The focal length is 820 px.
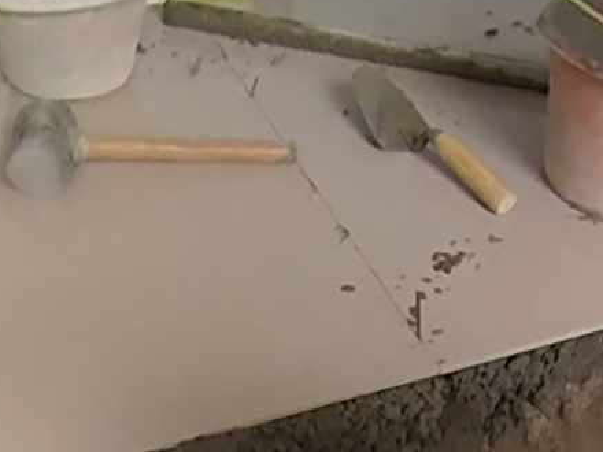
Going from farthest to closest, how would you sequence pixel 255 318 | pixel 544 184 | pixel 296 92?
pixel 296 92 > pixel 544 184 > pixel 255 318

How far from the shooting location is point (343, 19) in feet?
4.991

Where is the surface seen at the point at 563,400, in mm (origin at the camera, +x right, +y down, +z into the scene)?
(244, 162, 755)

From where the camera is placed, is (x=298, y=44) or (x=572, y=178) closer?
(x=572, y=178)

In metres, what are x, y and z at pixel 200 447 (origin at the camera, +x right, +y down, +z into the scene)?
(-0.079, 0.174, 0.647)

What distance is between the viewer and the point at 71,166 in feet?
2.891

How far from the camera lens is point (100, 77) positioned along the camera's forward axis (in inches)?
39.29

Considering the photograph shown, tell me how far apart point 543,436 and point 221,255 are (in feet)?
1.227

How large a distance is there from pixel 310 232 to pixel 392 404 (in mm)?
233

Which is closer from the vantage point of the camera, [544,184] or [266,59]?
[544,184]

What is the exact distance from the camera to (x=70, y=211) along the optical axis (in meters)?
0.879

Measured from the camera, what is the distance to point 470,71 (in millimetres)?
1101

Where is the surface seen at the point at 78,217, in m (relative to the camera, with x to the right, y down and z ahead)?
(-0.236, -0.009, 0.880)

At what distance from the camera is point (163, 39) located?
1.150m

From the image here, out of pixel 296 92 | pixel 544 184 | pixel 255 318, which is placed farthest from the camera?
pixel 296 92

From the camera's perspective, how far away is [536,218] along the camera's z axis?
2.979 ft

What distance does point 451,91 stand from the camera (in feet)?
3.688

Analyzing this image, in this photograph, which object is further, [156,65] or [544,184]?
[156,65]

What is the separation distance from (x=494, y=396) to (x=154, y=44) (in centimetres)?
67.5

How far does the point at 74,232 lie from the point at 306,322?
0.879 feet

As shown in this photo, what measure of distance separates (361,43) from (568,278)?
42.9 centimetres

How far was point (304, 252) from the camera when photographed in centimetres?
85.7

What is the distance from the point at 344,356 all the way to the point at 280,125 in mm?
368
